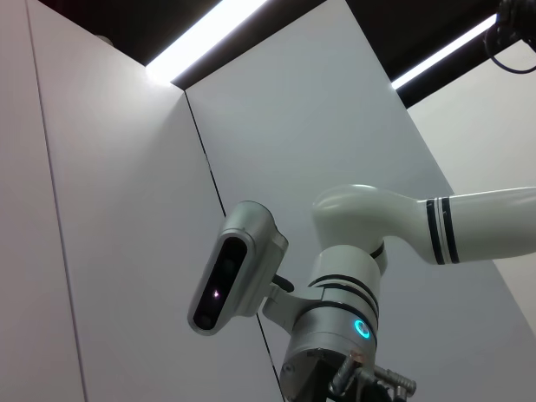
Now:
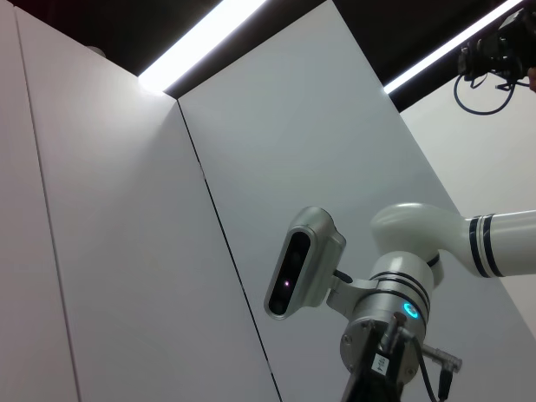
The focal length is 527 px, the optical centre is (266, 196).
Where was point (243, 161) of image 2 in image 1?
[249, 154]
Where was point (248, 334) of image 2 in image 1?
[250, 327]
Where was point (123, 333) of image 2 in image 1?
[127, 323]
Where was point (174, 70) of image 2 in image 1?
[182, 61]
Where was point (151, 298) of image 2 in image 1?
[155, 288]
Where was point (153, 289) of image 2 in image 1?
[157, 280]
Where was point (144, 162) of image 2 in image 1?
[150, 153]
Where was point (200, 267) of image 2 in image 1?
[204, 259]
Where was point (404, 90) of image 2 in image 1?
[412, 86]
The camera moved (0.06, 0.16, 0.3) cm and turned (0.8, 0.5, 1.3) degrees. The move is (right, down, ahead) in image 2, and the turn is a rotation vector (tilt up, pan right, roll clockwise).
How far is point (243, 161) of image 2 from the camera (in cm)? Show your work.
Match in image 1: (249, 154)
Lens distortion: small
With the camera's turn undone = (249, 154) rotated by (-0.8, -0.5, -1.3) degrees = (244, 162)
Shift in x = 244 - 243 = 1 px, too small to triangulate
Depth by eye ≈ 122.9 cm
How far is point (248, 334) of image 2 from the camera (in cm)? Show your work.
Match in image 1: (250, 327)
Lens distortion: small
With the camera's turn undone = (250, 327) rotated by (-0.8, -0.5, -1.3) degrees = (248, 335)
Shift in y = 335 - 334 = 1 px, too small to triangulate
Depth by eye ≈ 105.2 cm
